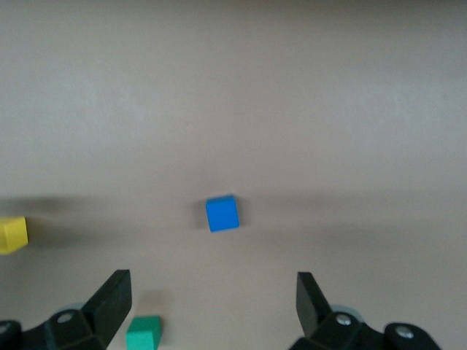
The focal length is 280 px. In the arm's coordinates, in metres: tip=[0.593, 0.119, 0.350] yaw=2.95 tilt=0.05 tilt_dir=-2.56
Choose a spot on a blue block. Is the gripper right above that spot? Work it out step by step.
Blue block: at (221, 208)
Where the gripper would land: (220, 193)
Error right in the picture ≈ 0.002 m
Error up in the picture ≈ -0.019 m
Picture right, in the arm's axes = (cos(yaw), sin(yaw)) = (cos(2.95), sin(2.95)) = (-0.982, 0.190)
Picture up, in the arm's axes = (-sin(yaw), cos(yaw)) = (-0.190, -0.982)
Move = error right * picture right + error up * picture up = 0.002 * (-0.982, 0.190) + (-0.019) * (-0.190, -0.982) = (0.002, 0.019) m
Goal = tip + move = (0.593, 0.119) + (0.002, 0.019) = (0.595, 0.138) m
Distance to move = sqrt(0.002^2 + 0.019^2) = 0.019 m
Lined up (within 0.02 m)? 0.019 < 0.02, so yes
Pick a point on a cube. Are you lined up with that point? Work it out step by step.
Cube: at (144, 332)
Where the gripper would land: (220, 193)
Error right in the picture ≈ -0.138 m
Error up in the picture ≈ -0.244 m
Picture right, in the arm's axes = (cos(yaw), sin(yaw)) = (cos(2.95), sin(2.95)) = (-0.982, 0.190)
Picture up, in the arm's axes = (-sin(yaw), cos(yaw)) = (-0.190, -0.982)
Move = error right * picture right + error up * picture up = -0.138 * (-0.982, 0.190) + (-0.244) * (-0.190, -0.982) = (0.182, 0.213) m
Goal = tip + move = (0.593, 0.119) + (0.182, 0.213) = (0.775, 0.332) m
Distance to move = sqrt(0.182^2 + 0.213^2) = 0.280 m
Lined up (within 0.02 m)? 0.280 >= 0.02, so no
